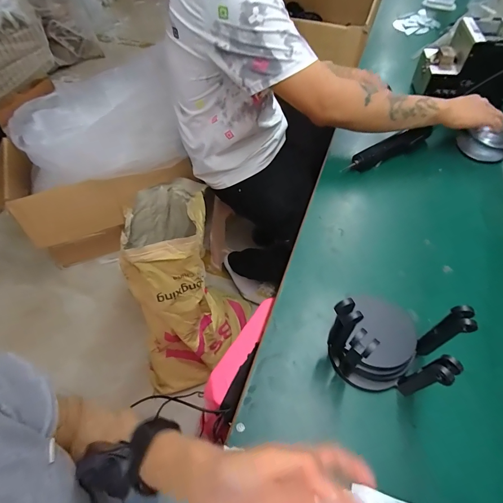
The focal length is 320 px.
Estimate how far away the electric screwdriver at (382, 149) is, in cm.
65.1
